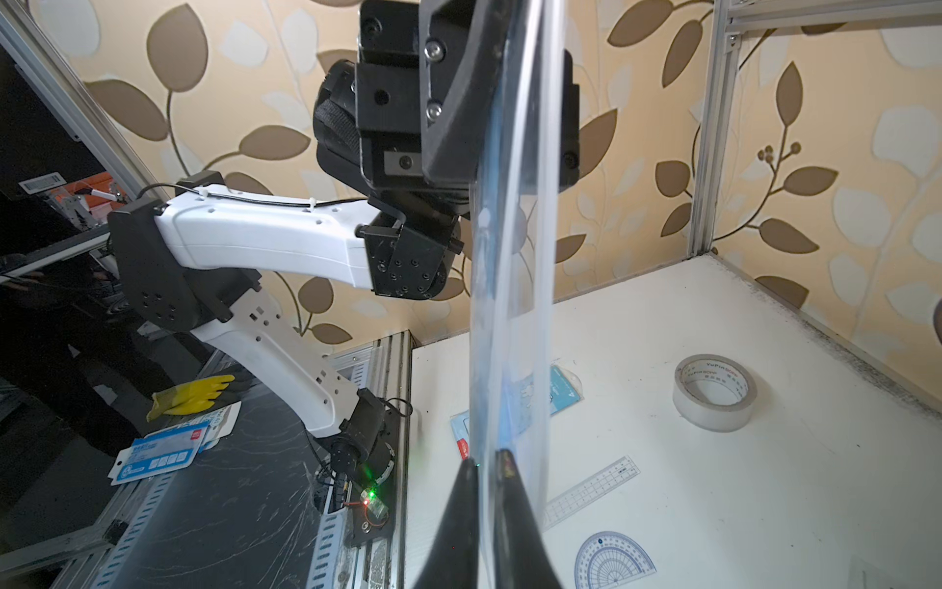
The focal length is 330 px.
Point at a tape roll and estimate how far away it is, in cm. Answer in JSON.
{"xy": [711, 381], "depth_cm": 49.5}
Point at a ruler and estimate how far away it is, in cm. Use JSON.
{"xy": [619, 471], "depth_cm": 45.0}
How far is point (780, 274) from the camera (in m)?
0.617
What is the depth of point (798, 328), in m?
0.546
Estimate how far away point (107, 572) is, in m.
0.530
